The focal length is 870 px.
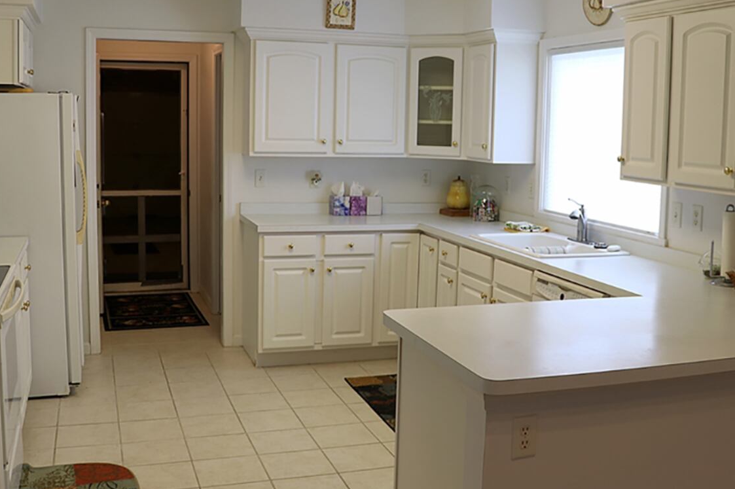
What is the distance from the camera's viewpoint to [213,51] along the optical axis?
6813mm

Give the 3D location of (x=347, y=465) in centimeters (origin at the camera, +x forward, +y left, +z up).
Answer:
(398, 9, -99)

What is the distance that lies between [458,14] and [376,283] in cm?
182

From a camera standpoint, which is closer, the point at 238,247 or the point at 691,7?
the point at 691,7

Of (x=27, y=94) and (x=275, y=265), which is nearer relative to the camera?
(x=27, y=94)

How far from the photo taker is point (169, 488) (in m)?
3.73

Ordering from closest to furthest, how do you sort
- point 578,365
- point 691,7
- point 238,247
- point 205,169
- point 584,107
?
point 578,365
point 691,7
point 584,107
point 238,247
point 205,169

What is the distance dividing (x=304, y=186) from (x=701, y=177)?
3.13m

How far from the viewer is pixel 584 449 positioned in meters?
2.45

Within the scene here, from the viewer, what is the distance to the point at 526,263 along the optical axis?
4.23 metres

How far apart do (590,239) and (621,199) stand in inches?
11.8

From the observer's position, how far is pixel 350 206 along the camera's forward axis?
19.4 ft

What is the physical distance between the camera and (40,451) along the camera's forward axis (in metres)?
4.08

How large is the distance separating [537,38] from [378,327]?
2074 millimetres

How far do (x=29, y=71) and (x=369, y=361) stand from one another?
2.70 meters

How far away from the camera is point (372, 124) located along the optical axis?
5762mm

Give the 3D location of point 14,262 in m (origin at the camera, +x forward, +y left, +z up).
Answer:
(3.86, 1.54, -0.08)

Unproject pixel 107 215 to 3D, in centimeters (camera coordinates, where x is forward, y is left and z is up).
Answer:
(774, 229, 26)

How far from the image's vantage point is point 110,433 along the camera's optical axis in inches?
170

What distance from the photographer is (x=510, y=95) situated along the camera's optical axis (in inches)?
210

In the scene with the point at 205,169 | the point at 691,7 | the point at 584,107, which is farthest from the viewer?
the point at 205,169

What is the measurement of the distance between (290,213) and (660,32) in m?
3.01

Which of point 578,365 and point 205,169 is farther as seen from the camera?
point 205,169
